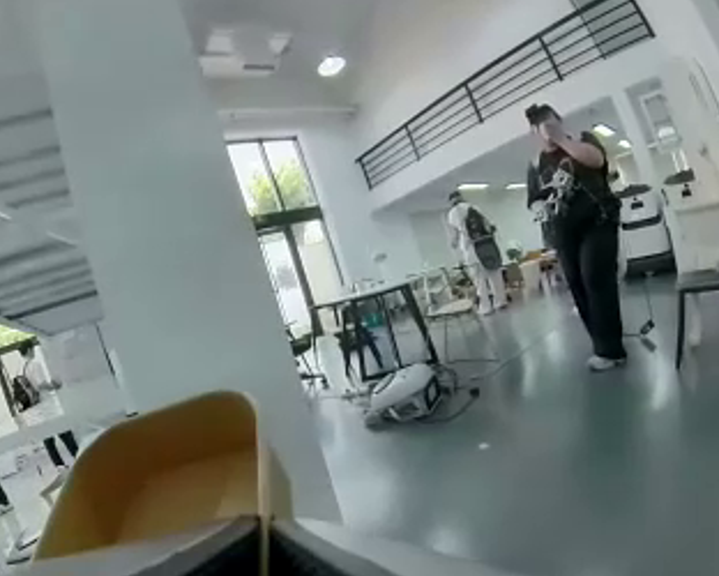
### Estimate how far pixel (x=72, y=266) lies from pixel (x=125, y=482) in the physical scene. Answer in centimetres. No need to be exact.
110 centimetres.

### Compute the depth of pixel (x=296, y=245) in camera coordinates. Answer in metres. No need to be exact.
6.41 metres.

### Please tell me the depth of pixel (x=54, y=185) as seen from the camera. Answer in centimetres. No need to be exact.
103 centimetres.

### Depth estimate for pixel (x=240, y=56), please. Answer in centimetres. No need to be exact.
508 centimetres.

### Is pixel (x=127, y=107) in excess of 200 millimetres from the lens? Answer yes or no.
Yes.

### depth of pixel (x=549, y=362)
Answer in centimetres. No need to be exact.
231 centimetres.

